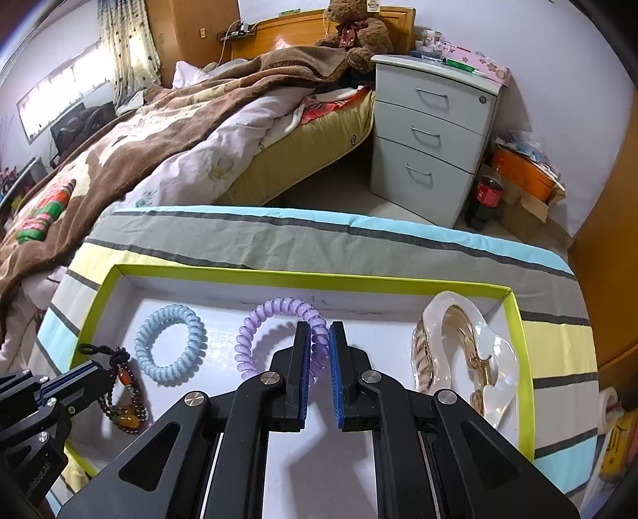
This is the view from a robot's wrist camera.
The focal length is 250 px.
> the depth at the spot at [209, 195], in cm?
44.6 cm.
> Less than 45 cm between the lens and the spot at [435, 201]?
No.
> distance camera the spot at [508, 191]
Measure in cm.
68.9 cm.
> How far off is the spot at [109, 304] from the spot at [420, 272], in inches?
9.2 in.
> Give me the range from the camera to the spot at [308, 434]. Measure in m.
0.106 m.
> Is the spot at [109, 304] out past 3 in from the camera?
Yes.
